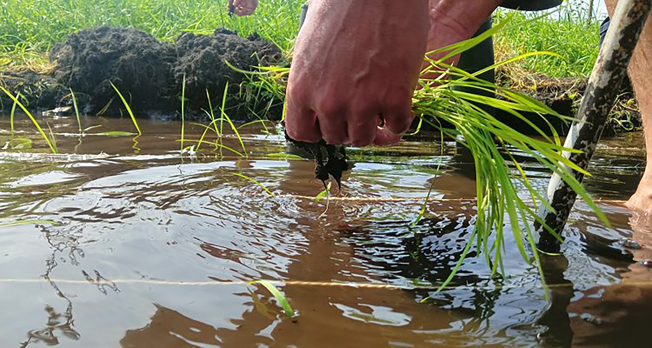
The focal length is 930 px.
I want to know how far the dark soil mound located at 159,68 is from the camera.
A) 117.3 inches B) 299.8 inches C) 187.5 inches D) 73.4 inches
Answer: D
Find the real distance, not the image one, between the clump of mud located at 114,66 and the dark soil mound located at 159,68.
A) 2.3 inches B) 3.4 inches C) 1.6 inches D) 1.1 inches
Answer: B
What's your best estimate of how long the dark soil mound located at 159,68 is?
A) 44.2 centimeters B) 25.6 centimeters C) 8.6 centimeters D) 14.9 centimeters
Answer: A
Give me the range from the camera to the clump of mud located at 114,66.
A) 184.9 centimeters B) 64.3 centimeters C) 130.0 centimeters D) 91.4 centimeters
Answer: A
